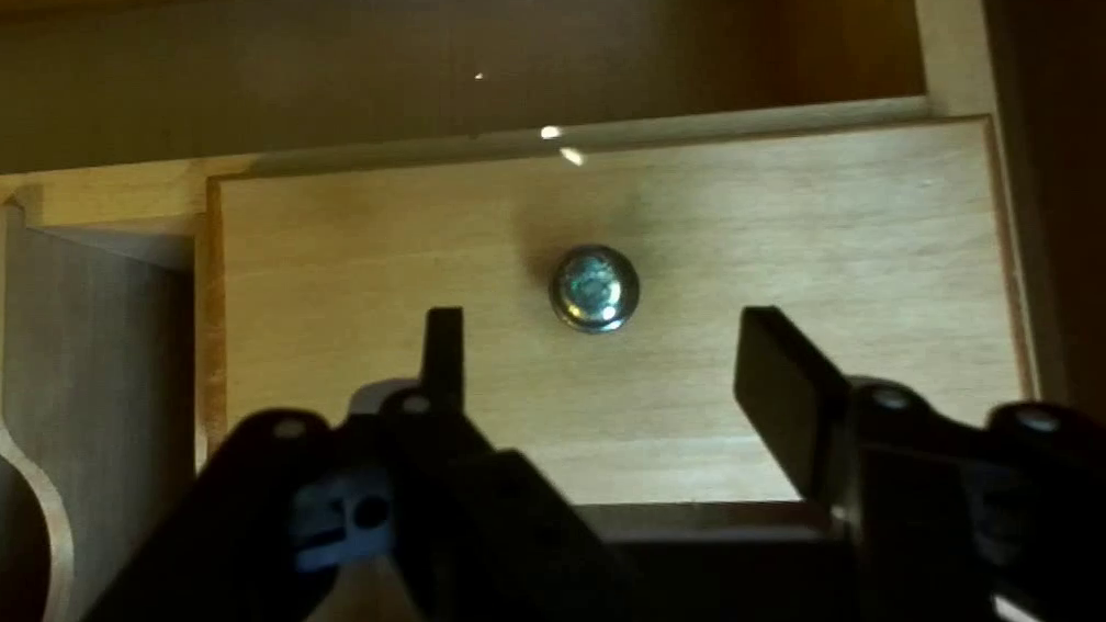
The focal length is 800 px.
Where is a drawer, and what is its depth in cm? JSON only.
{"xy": [424, 249], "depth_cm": 21.3}
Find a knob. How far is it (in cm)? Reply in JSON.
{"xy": [595, 290], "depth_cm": 19.5}
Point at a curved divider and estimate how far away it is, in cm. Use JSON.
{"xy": [17, 425], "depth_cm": 24.1}
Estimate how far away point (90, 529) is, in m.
0.268
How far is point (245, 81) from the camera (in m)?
0.407
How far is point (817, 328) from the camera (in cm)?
20.2
